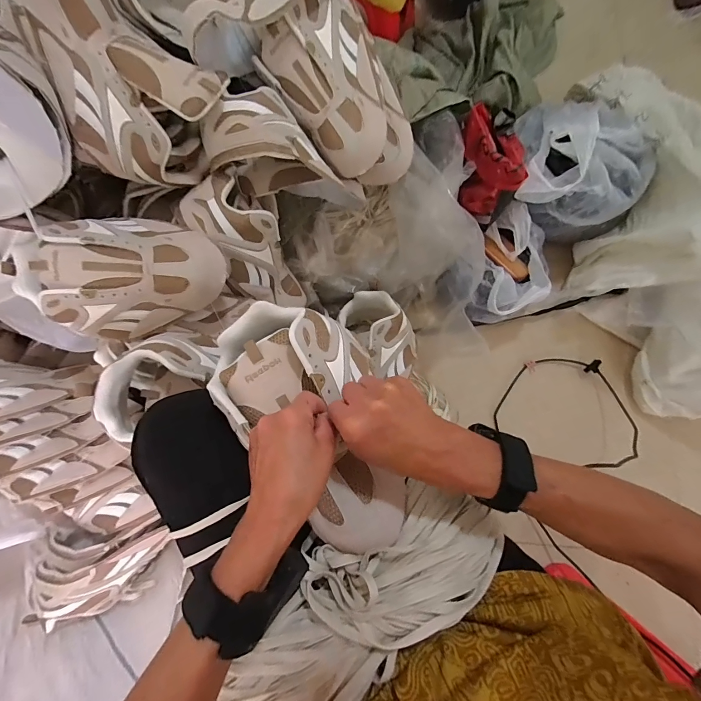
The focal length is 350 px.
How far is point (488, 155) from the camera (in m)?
0.59
